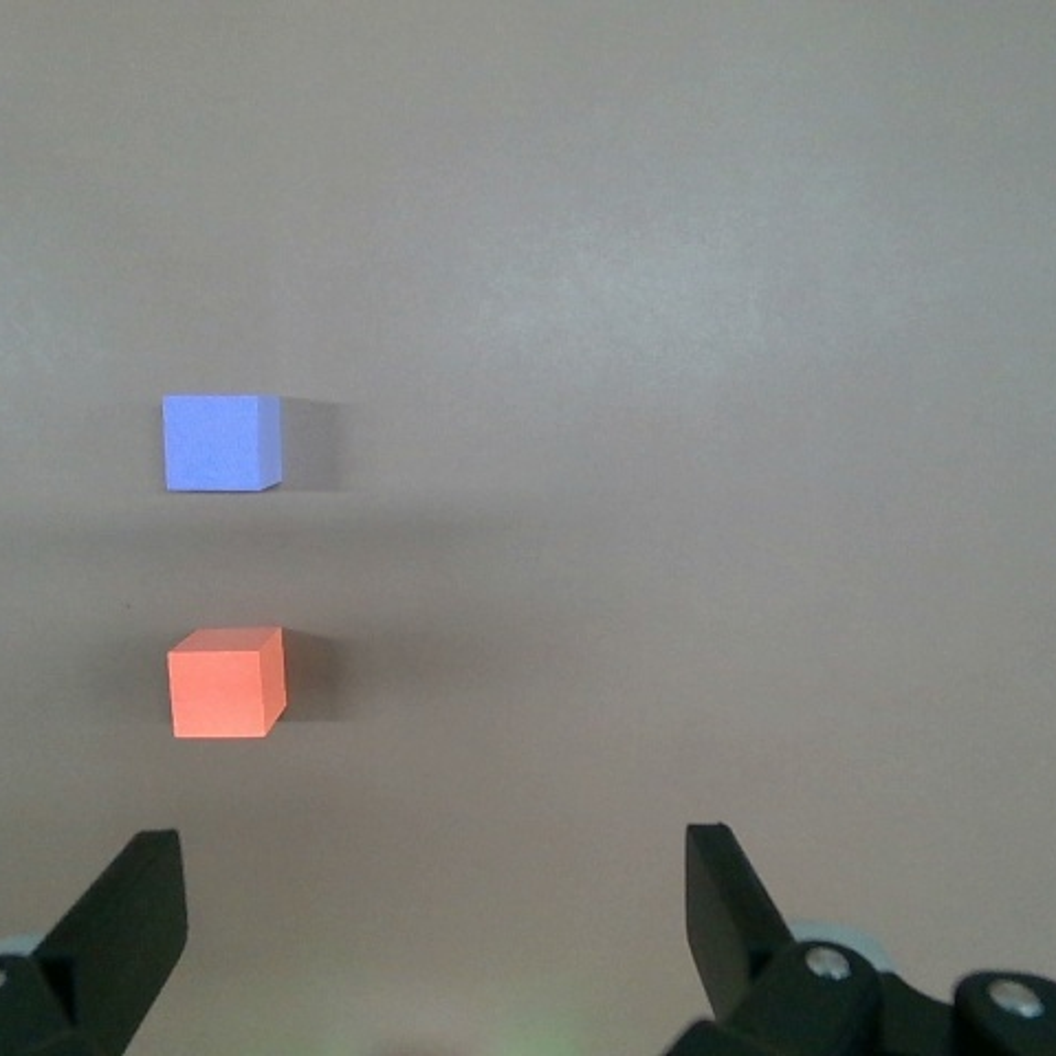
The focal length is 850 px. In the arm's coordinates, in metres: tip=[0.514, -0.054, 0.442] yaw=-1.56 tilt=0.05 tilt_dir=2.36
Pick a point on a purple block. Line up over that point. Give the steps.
Purple block: pixel (221, 443)
Spot straight below the gripper: (491, 522)
Offset right in the image ≈ -0.168 m
Offset up in the image ≈ 0.061 m
Image right, in the arm's axes = (cos(yaw), sin(yaw)) = (cos(-1.56), sin(-1.56)) = (0.011, -1.000)
Image up, in the arm's axes = (-sin(yaw), cos(yaw)) = (1.000, 0.011)
Move = offset right × image right + offset up × image up = -0.168 × (0.011, -1.000) + 0.061 × (1.000, 0.011) = (0.059, 0.169) m
Target = tip + move = (0.514, -0.054) + (0.059, 0.169) = (0.573, 0.115) m
Distance to move = √(0.059² + 0.169²) = 0.179 m
Lined up before the move (within 0.02 m)? 0.179 ≥ 0.02, so no
